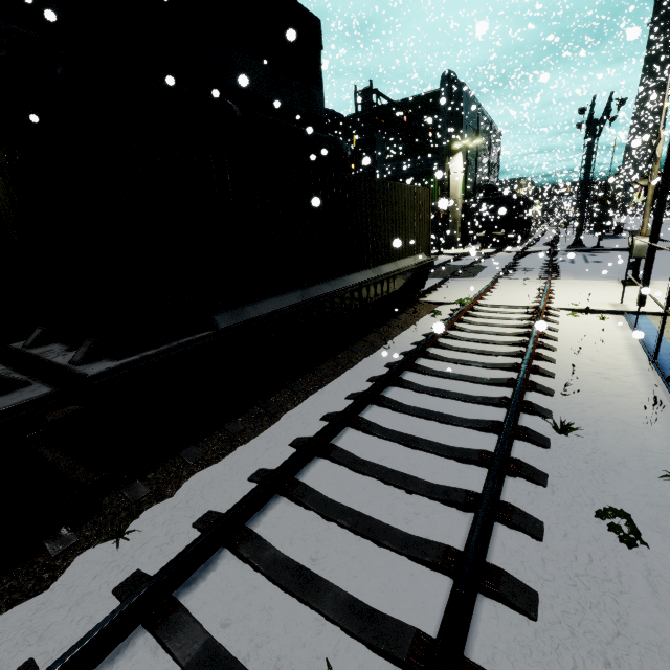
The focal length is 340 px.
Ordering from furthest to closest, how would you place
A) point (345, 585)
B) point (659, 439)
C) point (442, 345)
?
point (442, 345) > point (659, 439) > point (345, 585)

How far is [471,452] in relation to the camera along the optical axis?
4141 mm

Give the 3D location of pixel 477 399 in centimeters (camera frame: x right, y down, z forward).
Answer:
(233, 105, 545)

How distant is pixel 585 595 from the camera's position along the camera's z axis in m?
2.64

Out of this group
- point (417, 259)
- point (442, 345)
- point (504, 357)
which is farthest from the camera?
point (417, 259)

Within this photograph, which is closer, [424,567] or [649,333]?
[424,567]

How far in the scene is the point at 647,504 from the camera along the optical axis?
3.46 m

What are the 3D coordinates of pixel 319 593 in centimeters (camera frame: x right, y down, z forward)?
(-12, 208, 271)

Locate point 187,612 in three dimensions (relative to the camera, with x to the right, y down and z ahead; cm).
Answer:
(-114, 215, 259)

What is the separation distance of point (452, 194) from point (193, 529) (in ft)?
121

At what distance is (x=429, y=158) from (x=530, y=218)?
24.1 meters

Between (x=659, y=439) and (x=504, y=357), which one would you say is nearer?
(x=659, y=439)

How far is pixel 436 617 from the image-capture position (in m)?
2.51

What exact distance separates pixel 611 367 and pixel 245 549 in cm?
724

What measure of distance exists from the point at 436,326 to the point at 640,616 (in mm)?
3195

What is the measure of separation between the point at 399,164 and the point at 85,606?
40036 millimetres

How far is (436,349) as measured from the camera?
790 cm

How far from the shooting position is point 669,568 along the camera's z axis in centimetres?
283

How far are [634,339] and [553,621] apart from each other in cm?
791

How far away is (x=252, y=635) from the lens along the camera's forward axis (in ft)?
8.15

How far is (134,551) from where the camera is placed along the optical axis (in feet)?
10.9

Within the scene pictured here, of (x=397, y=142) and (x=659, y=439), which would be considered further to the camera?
(x=397, y=142)

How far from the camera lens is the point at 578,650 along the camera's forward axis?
90.5 inches
